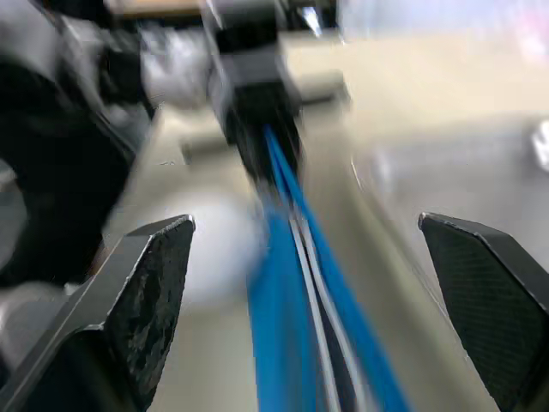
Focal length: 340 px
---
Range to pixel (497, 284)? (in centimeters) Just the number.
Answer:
6.6
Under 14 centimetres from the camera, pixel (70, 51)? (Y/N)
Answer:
N
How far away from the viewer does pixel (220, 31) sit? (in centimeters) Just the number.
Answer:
21.4
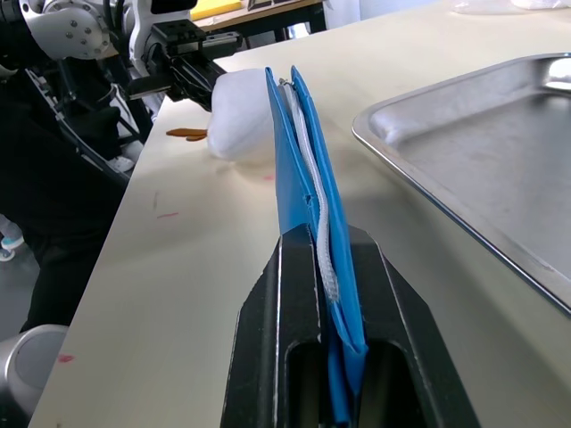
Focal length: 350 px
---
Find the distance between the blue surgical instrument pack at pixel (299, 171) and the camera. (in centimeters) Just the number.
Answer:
9.9
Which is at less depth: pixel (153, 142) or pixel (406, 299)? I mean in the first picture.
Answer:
pixel (406, 299)
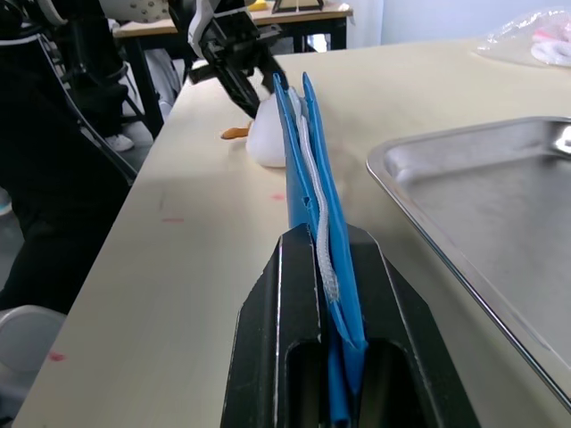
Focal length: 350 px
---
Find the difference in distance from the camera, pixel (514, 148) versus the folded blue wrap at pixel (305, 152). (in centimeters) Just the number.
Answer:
17.8
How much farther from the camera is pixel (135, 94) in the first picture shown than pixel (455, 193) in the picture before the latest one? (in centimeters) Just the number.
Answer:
13.0
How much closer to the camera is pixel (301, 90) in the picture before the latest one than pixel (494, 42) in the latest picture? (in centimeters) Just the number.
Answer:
42.8
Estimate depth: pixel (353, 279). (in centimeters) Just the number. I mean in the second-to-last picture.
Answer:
6.5
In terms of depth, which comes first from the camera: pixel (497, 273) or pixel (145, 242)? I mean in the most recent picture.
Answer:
pixel (497, 273)
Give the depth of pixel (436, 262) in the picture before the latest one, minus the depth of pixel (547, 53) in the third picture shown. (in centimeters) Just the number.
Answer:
-34.1
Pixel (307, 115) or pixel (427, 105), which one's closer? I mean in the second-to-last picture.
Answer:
pixel (307, 115)
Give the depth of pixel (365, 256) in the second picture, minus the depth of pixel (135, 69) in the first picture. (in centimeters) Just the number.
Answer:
-23.8
